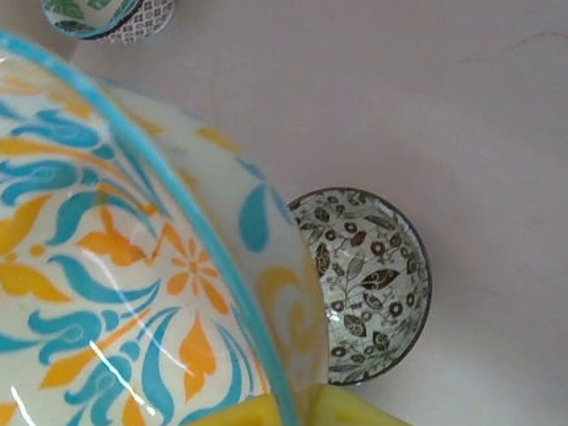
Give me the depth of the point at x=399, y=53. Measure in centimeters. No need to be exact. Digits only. 37
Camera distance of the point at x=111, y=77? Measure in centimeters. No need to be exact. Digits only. 50
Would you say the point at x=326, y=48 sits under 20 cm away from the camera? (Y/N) N
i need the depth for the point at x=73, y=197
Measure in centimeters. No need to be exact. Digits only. 14
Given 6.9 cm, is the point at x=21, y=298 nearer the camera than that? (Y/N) N
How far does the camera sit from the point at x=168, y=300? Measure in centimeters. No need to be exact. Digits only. 14
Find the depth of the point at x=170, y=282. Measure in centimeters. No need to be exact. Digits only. 14
